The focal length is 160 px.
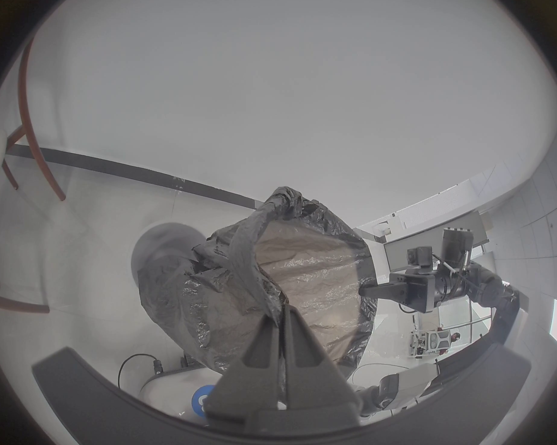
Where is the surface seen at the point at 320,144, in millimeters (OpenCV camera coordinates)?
(143, -267, 489)

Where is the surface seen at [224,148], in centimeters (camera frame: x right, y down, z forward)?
(-17.8, -24.2, 46.9)

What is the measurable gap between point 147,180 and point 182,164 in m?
0.207

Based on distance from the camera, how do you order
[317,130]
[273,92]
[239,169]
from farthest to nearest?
[239,169] > [317,130] > [273,92]

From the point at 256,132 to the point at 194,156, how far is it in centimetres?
23.0

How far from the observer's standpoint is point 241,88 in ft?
0.981

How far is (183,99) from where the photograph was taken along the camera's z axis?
291 mm

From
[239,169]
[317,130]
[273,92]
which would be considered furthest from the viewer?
[239,169]

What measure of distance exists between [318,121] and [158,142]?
1.636 ft

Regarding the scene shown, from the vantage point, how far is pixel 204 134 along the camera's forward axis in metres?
0.408

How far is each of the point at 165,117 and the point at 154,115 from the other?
1.29 inches

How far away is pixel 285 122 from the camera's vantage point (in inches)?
15.99

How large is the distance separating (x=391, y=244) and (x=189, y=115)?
319.2 centimetres

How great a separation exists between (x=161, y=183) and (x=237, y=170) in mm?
339

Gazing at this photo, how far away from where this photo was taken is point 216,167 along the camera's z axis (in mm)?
546

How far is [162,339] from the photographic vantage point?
376 mm

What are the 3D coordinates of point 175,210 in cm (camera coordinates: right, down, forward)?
(-43.6, -5.4, 59.0)

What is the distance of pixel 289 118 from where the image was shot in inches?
15.39

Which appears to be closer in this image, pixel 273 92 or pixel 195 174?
pixel 273 92

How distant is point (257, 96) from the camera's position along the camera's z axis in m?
0.322

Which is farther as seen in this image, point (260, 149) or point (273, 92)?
point (260, 149)

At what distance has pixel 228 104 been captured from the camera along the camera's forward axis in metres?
0.332
